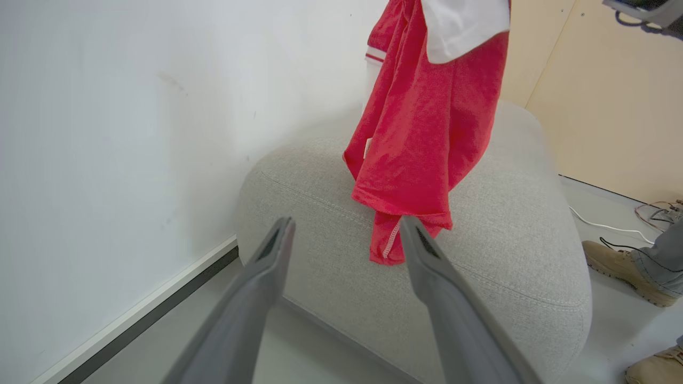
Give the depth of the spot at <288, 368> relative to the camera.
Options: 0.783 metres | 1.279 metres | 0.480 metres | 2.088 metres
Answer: 0.480 metres
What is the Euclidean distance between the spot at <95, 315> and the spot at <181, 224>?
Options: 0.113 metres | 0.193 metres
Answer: 0.193 metres
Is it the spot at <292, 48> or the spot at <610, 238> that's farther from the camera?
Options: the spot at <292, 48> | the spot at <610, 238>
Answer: the spot at <610, 238>
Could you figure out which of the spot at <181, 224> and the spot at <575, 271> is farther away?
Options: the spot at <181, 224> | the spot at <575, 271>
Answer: the spot at <181, 224>
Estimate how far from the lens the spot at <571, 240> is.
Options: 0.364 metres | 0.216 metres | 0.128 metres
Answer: 0.364 metres
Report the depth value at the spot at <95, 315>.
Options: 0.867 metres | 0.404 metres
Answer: 0.404 metres
